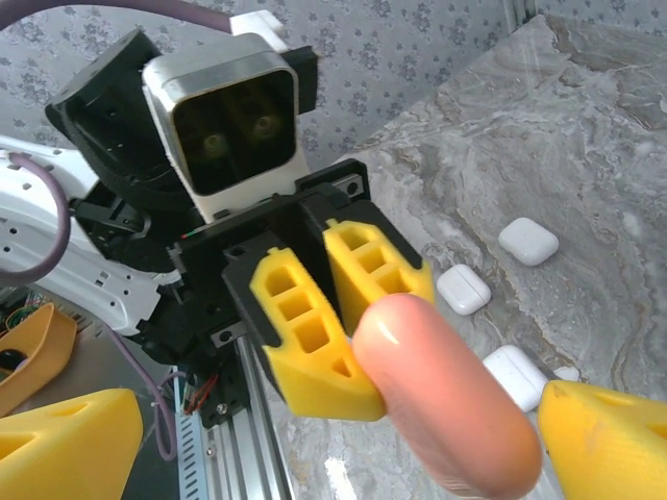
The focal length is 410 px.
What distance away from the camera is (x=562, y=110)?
0.557 metres

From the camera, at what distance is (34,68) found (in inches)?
22.28

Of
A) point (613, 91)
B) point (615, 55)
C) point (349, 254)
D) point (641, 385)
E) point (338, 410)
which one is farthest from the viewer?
point (615, 55)

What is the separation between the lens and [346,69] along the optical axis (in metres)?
0.733

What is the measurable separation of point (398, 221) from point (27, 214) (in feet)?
1.412

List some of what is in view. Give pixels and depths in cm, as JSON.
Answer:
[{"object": "table", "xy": [584, 125], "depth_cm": 52.4}]

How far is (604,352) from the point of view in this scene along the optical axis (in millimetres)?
360

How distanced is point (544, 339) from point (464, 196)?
0.226 m

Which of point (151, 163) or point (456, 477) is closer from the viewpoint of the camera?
point (456, 477)

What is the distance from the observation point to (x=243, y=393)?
1.734 ft

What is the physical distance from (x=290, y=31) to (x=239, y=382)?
1.813ft

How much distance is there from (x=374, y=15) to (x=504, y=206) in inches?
16.70

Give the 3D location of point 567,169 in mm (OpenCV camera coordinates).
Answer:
(285, -100, 496)

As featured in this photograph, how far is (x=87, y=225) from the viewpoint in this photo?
0.269 metres

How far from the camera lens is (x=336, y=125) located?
78.9cm

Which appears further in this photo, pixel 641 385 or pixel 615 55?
pixel 615 55

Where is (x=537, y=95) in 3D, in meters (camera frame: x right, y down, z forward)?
(0.301, -0.231, 0.600)

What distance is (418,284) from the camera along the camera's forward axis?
0.467 ft
